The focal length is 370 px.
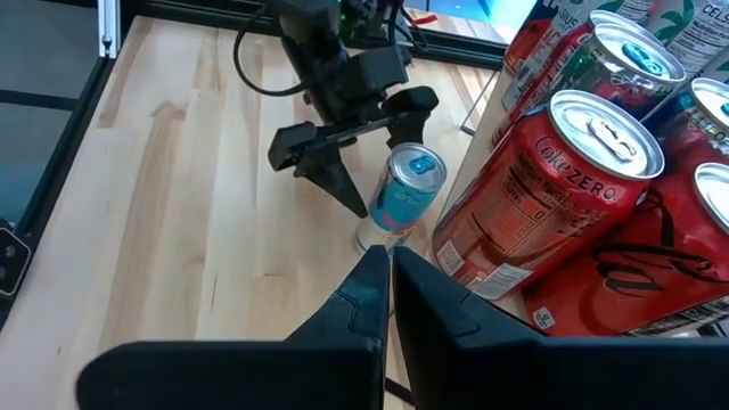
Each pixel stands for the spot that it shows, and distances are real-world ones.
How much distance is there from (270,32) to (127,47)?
8.22 inches

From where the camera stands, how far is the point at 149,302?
324 millimetres

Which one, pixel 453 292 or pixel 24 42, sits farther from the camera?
pixel 24 42

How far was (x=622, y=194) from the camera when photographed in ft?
0.496

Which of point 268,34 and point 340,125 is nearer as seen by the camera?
point 340,125

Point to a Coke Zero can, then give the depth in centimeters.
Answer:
[547,194], 16.1 centimeters

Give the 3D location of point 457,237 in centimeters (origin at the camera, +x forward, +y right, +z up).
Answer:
(21.2, 5.4, -2.1)

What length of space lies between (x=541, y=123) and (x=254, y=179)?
0.336 metres

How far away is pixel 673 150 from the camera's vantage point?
179mm

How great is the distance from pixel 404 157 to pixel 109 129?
1.123 ft

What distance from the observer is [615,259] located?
0.175 m

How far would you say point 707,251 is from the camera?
0.476 feet

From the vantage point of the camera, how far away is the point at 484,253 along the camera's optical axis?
0.201 m

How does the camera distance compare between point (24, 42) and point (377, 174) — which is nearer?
point (377, 174)

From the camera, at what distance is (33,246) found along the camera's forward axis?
0.322 metres

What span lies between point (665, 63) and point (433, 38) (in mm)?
559

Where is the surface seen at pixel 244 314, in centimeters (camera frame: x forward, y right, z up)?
(33.9, -10.9, -10.4)

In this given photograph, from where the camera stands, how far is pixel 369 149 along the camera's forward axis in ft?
1.659
